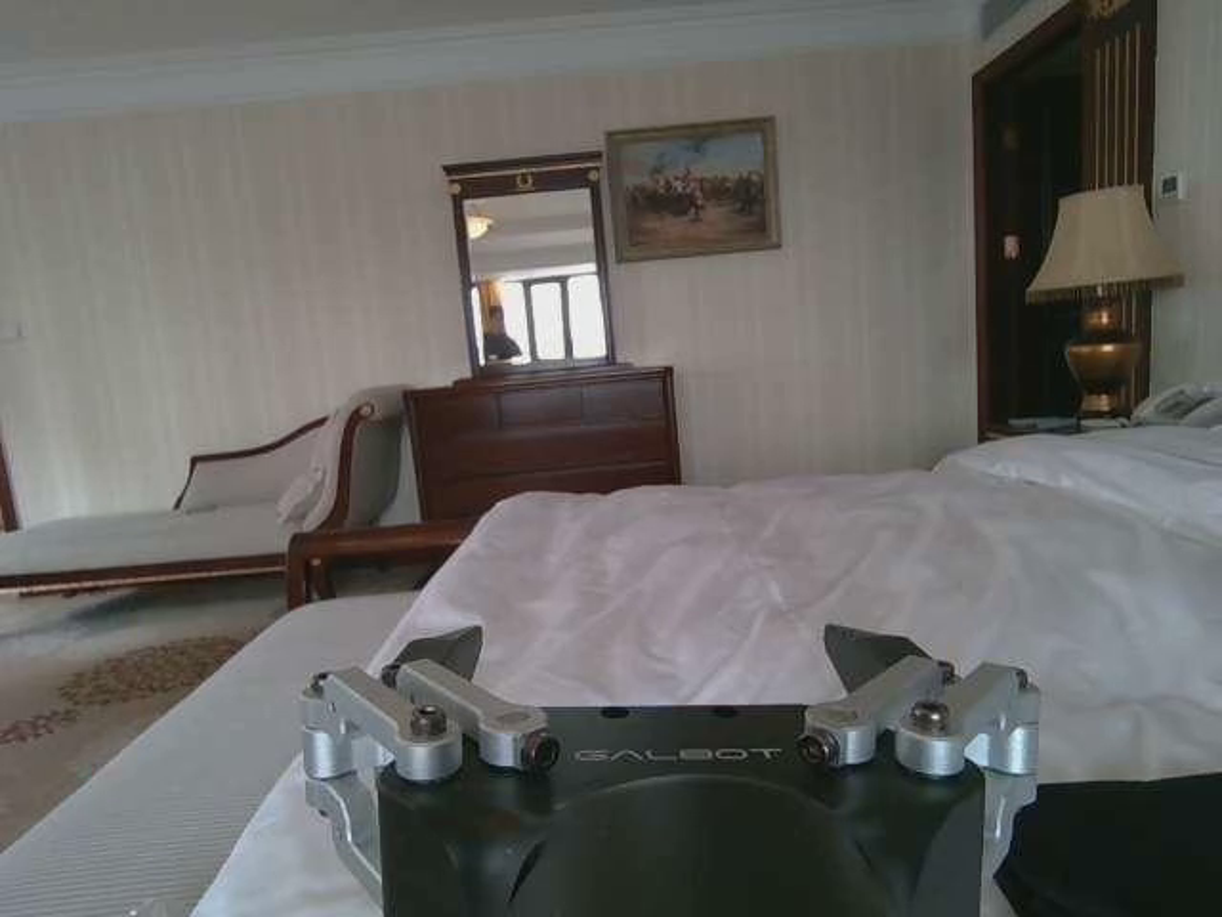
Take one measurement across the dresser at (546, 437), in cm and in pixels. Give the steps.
Physical span ≈ 113.7 cm
Endpoints: (415, 455), (674, 420)
Span in the image = √((674 - 415)² + (455 - 420)²) = 261 px
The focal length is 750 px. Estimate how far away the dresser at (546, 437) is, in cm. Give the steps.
Distance from the camera = focal length · physical span / span in the image = 750 · 113.7 / 261 = 326.7 cm
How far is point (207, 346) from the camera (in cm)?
363.8
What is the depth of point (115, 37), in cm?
318.2
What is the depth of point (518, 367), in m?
3.662
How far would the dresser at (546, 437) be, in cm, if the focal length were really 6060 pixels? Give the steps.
Distance from the camera = focal length · physical span / span in the image = 6060 · 113.7 / 261 = 2639.9 cm
